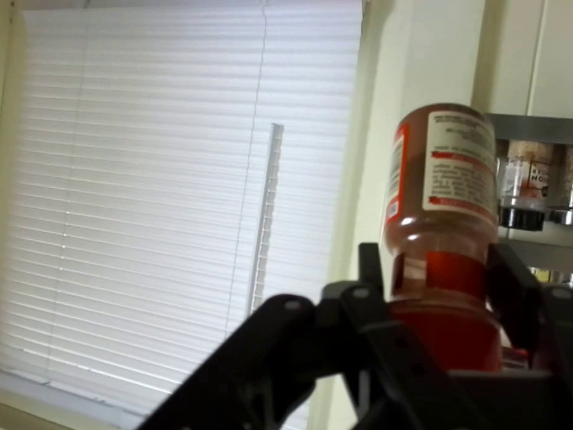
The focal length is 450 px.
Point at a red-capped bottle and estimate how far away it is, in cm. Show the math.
Position in the image: (443, 226)
Edge pixels: (384, 239), (496, 236)
Apparent span = √((496 − 384)² + (239 − 236)²) = 112 px
Actual span ≈ 4.1 cm
Depth = focal length × actual span / apparent span = 450 × 4.1 / 112 = 16.5 cm
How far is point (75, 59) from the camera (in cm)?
86.3
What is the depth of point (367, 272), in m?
0.141
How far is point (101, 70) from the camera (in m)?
0.842
